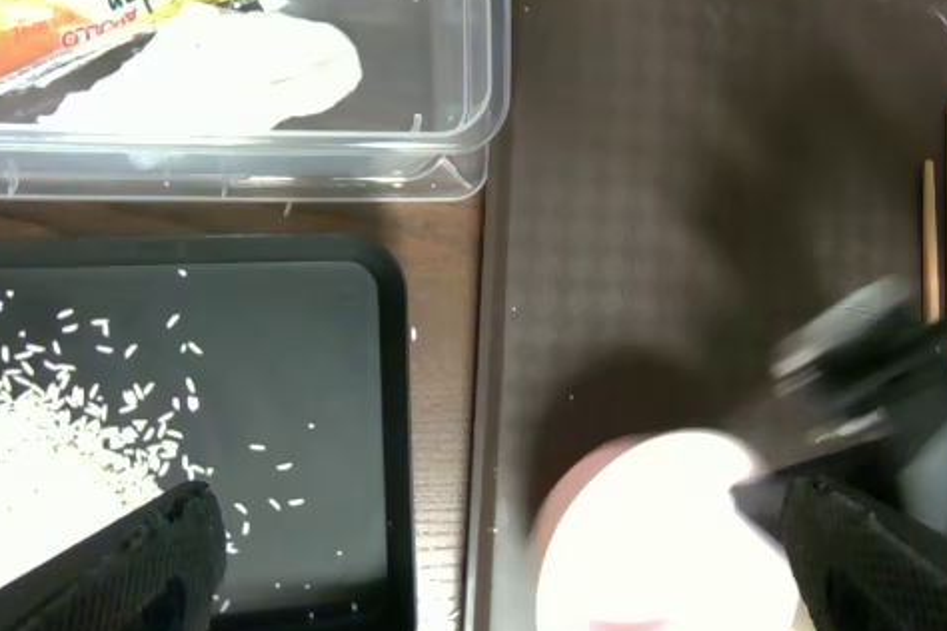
The snack wrapper relative to the end effector axis, up/down, as seen from the wrist camera?
=> 5.3 cm up
Is the target, the snack wrapper, left or right of where the fingers are?
=> left
The snack wrapper: how far in front of the fingers, along the direction the hand points?
=> 20.4 cm
